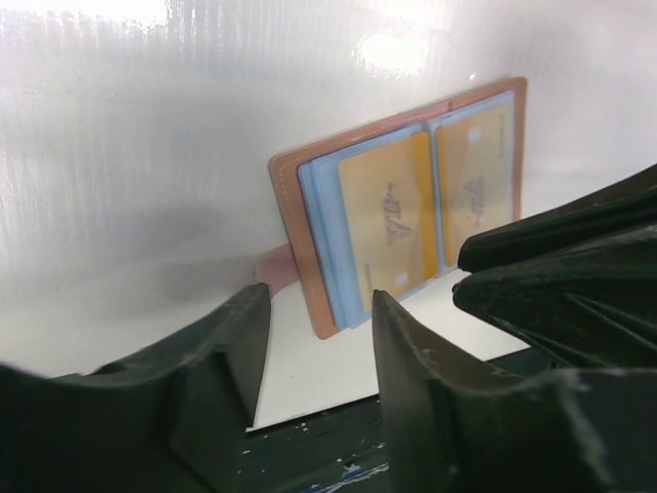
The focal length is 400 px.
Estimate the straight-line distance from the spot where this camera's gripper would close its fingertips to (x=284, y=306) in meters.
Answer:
0.06

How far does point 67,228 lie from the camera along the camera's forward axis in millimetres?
147

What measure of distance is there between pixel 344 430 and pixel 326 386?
45 millimetres

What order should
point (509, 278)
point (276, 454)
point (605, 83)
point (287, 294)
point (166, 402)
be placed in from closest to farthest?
point (166, 402), point (509, 278), point (287, 294), point (276, 454), point (605, 83)

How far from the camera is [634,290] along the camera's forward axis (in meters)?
0.12

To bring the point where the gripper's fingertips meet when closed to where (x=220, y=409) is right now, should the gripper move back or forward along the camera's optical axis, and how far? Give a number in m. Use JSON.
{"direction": "back", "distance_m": 0.059}

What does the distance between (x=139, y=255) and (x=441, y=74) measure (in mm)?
167

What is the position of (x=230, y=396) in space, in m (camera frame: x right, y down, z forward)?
(-0.025, 0.036, 0.099)

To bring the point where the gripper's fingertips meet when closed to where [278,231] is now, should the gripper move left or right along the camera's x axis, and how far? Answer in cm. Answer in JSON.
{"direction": "left", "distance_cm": 2.1}

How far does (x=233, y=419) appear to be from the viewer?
10.2cm

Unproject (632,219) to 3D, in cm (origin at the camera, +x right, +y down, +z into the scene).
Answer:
(10.3, -1.1, 13.7)

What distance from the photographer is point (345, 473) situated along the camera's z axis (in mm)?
280

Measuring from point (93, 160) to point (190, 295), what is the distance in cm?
6.7

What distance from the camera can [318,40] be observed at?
0.17 metres

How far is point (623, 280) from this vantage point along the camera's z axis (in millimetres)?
120

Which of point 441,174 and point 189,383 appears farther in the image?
point 441,174

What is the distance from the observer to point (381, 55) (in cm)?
18.3

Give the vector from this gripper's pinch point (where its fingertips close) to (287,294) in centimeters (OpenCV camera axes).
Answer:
(-1.8, 0.6, 5.4)

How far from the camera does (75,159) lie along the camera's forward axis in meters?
0.14

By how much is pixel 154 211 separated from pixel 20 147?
4.7cm

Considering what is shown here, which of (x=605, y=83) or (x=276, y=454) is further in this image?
(x=605, y=83)

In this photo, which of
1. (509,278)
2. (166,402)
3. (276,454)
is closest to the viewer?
(166,402)

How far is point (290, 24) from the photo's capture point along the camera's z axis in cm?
15.9

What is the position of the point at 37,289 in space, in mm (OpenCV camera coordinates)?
(-111, 14, 149)

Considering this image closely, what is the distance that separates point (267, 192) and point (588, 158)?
9.68 inches

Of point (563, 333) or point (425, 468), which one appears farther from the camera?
point (563, 333)

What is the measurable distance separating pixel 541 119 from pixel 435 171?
0.299 ft
